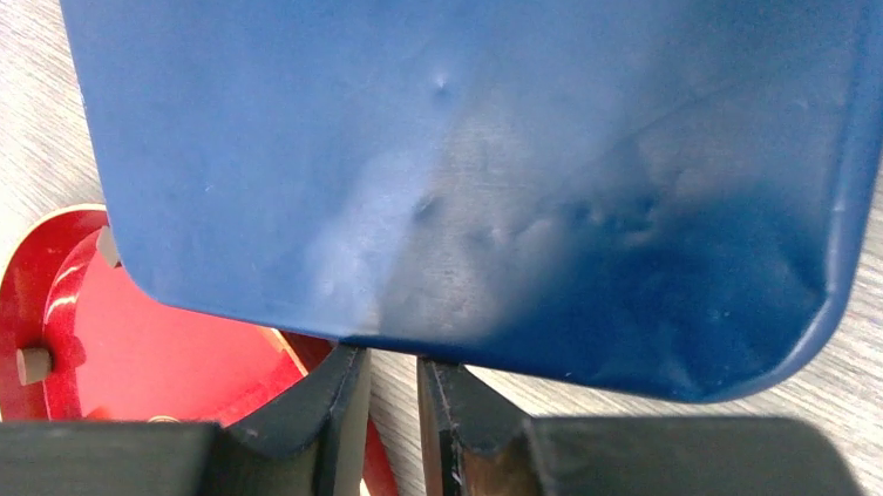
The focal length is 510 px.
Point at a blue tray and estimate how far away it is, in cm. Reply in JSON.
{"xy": [529, 183], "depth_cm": 9.7}
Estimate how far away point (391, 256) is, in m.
0.115
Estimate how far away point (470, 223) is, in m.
0.104
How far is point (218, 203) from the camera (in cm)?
13.8
